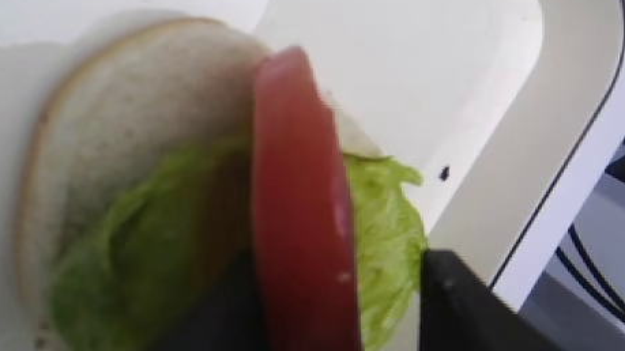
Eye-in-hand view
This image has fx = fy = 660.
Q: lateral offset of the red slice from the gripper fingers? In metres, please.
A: Left: 0.007 m.
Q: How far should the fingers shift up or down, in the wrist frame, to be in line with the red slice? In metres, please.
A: Up: 0.027 m.
